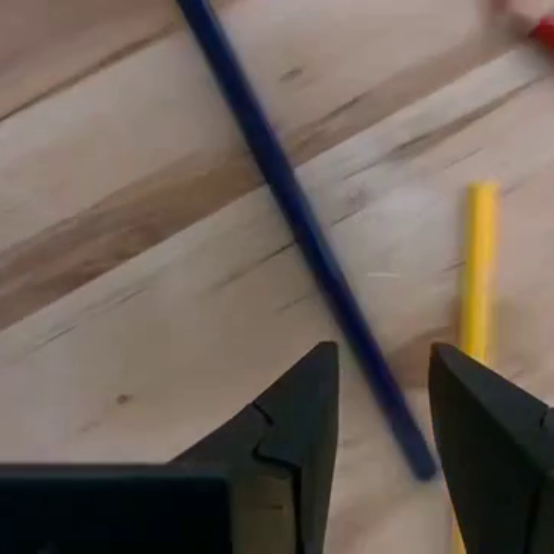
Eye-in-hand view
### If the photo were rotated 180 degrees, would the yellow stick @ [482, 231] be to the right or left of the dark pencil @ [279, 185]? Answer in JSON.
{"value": "left"}

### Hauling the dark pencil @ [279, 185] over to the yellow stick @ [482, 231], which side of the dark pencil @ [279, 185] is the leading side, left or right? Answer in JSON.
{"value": "right"}

